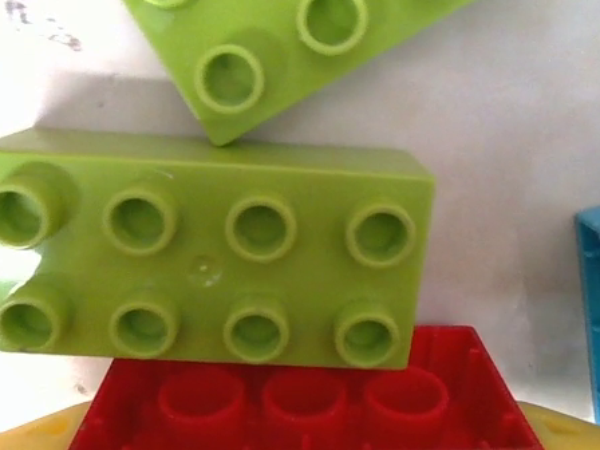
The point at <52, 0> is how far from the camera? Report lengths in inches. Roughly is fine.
3

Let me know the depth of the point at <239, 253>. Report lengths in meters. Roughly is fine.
0.07

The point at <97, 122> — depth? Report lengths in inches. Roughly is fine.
3

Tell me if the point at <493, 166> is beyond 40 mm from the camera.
yes

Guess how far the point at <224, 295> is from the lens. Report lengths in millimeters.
78

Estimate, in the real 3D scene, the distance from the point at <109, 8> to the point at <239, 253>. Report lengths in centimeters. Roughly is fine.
4

